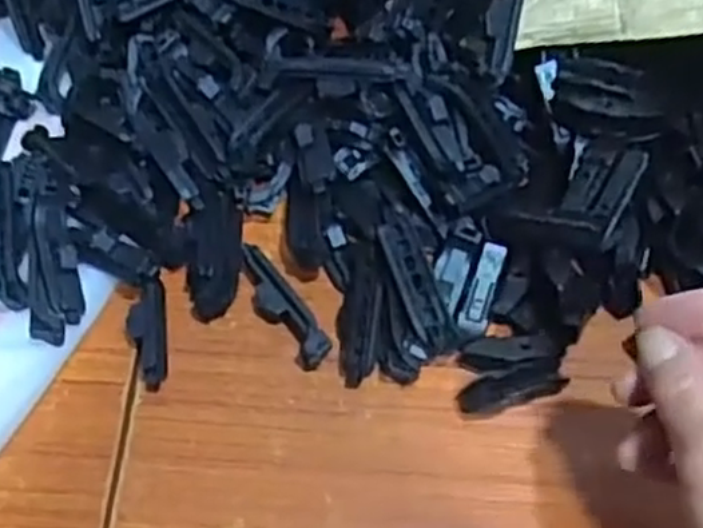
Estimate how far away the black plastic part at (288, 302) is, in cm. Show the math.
Endpoints: (241, 245), (329, 352)
Real size ~ 6.9 cm
Apparent size = sqrt((329 - 241)**2 + (352 - 245)**2) = 139 px
Focal length ~ 910 px
Depth = focal length * real size / apparent size = 910 * 6.9 / 139 = 45.2 cm
